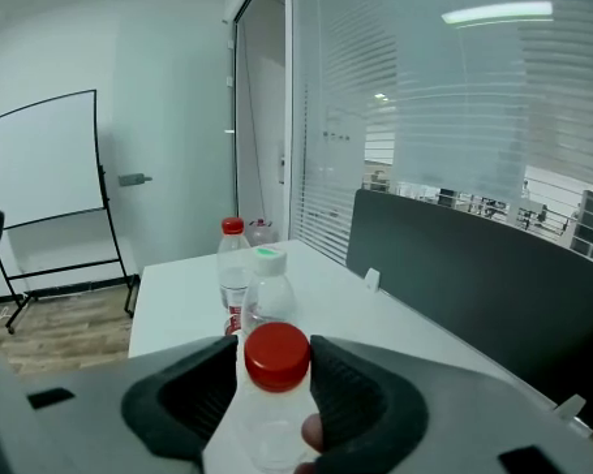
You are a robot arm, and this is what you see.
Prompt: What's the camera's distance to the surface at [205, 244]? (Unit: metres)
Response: Roughly 1.548 metres.

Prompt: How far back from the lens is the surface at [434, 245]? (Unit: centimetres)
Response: The camera is 37.3 centimetres from the surface at [434, 245].

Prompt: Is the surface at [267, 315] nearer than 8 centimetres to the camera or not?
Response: no

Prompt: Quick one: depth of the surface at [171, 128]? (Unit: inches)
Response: Looks like 44.5 inches.

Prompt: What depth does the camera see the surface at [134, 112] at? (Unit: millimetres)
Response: It's roughly 935 millimetres from the lens.

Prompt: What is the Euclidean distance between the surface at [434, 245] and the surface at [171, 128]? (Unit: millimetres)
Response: About 1605 millimetres, straight-line.

